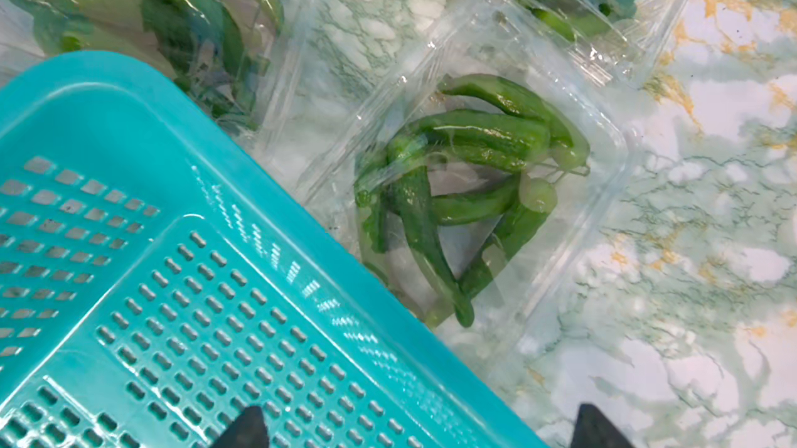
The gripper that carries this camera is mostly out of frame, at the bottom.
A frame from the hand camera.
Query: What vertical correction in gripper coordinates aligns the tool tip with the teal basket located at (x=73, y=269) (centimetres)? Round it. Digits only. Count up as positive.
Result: -3
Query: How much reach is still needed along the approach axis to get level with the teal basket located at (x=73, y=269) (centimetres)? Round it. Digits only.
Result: 10
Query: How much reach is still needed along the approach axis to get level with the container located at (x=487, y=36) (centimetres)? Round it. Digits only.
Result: 25
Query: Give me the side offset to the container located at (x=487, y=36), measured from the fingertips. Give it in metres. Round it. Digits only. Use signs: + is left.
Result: -0.05
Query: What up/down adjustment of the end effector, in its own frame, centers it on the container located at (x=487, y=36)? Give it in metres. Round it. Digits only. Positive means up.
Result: 0.05
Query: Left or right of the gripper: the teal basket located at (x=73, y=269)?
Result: left
